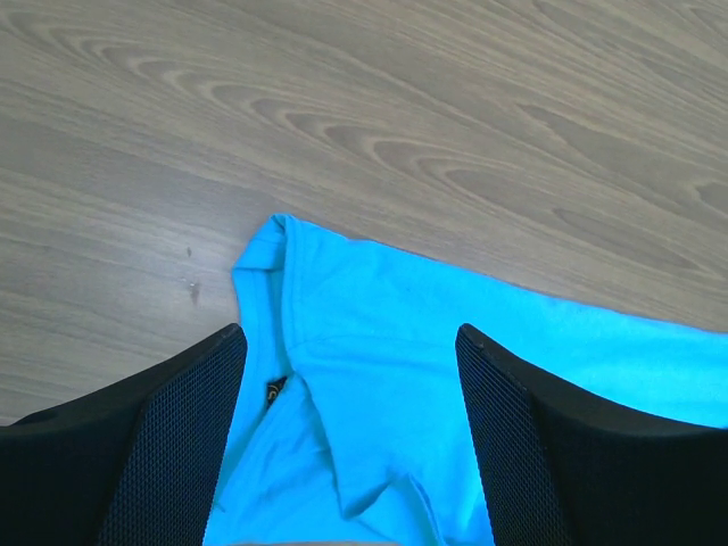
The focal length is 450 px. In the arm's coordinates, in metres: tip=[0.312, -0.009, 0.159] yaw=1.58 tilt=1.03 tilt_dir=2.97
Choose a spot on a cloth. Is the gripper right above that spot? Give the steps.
Cloth: pixel (360, 454)
Where the gripper would land: (296, 336)
Offset right in the picture ≈ 0.041 m
Offset up in the picture ≈ -0.074 m
Picture right, in the arm's axes = (cos(yaw), sin(yaw)) = (cos(1.58), sin(1.58)) = (-0.009, 1.000)
Picture up, in the arm's axes = (-sin(yaw), cos(yaw)) = (-1.000, -0.009)
Move = offset right × picture right + offset up × picture up = 0.041 × (-0.009, 1.000) + (-0.074) × (-1.000, -0.009) = (0.074, 0.042) m
New position = tip + move = (0.312, -0.009) + (0.074, 0.042) = (0.386, 0.033) m
Length of the move = √(0.074² + 0.042²) = 0.085 m
Lined up (within 0.02 m)? 0.085 ≥ 0.02, so no
